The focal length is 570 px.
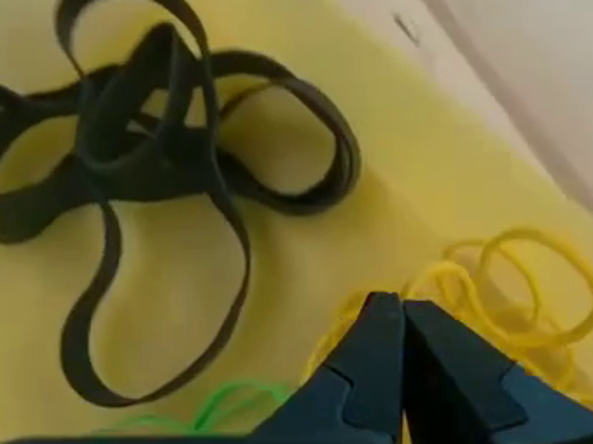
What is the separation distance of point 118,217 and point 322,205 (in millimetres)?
76

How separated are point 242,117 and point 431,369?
0.488ft

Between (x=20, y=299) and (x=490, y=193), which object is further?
(x=20, y=299)

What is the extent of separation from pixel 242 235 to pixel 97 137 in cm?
5.6

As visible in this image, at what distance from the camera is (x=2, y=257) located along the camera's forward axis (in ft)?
0.714

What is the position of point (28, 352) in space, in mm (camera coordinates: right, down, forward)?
(-91, 45, 204)

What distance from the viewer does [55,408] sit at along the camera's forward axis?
7.69 inches

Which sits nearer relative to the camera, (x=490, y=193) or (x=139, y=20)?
(x=490, y=193)

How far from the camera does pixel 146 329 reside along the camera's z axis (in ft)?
0.638

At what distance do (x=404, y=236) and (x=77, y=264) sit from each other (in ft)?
0.379

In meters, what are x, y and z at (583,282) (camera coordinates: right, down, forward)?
(0.086, 0.018, 0.163)

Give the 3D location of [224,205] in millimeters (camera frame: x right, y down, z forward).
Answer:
(-23, -6, 192)

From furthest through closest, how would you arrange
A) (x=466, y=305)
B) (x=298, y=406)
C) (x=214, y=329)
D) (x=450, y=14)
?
(x=450, y=14)
(x=214, y=329)
(x=466, y=305)
(x=298, y=406)

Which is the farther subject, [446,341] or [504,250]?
[504,250]

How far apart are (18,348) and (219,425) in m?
0.079

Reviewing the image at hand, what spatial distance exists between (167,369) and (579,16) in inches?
7.47

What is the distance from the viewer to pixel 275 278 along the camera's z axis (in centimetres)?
18.9

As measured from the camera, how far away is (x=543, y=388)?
0.214ft

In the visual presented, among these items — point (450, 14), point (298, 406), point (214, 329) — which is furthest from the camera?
point (450, 14)

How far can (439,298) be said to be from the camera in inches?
6.70

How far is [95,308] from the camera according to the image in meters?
0.197

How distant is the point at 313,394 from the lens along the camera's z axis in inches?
2.65

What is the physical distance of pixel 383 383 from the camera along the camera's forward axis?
0.226ft
